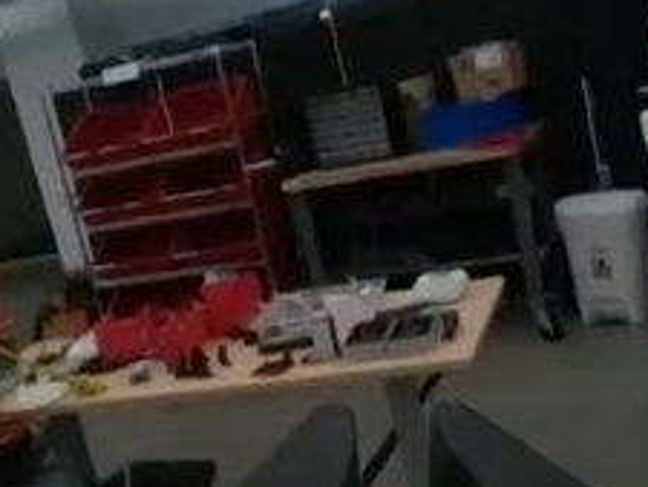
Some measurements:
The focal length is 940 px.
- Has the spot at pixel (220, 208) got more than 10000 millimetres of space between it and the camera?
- No
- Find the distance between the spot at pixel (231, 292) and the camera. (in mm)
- ~3271 millimetres
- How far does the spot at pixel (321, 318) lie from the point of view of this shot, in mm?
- ~2863 millimetres
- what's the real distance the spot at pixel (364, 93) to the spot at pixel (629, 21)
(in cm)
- ~154.5 centimetres
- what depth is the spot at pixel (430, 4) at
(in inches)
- ~224.3 inches
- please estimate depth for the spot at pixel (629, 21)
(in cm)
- ~532.0 centimetres
